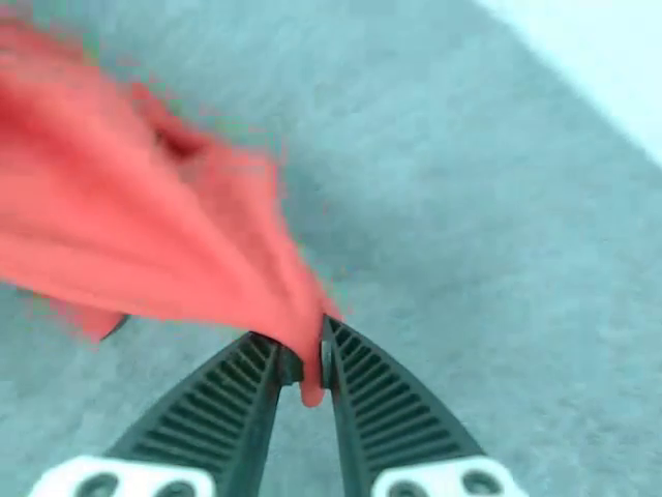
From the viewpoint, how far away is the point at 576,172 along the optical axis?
1.378 feet

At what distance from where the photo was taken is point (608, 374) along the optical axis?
1.334 feet

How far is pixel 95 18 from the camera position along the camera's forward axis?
0.298 metres

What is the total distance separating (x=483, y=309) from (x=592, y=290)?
11.4 cm

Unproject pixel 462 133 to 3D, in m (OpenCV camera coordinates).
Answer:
(0.100, -0.095, 0.384)

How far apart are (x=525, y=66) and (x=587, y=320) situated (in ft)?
0.748

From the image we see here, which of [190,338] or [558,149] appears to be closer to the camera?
[190,338]

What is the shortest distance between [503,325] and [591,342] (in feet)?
0.299

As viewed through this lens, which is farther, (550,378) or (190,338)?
(550,378)

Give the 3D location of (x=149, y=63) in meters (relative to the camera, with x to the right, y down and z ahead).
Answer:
(-0.125, -0.121, 0.306)

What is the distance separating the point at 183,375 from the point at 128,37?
0.220 metres

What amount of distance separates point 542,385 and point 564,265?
0.340 ft

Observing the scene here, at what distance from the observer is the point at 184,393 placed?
3.75 inches

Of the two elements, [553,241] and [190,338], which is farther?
[553,241]

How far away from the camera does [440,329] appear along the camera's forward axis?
0.358 metres

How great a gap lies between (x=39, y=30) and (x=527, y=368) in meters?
0.419

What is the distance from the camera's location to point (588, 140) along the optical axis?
429 mm

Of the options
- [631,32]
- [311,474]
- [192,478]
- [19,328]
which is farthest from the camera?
[631,32]

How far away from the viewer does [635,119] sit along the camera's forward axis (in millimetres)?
434

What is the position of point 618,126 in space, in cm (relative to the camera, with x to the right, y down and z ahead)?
(26.2, -11.6, 44.3)

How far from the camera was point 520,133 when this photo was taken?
1.324 ft

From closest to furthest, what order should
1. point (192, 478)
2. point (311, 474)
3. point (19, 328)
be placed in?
point (192, 478) → point (19, 328) → point (311, 474)

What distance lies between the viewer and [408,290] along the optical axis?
0.352 metres
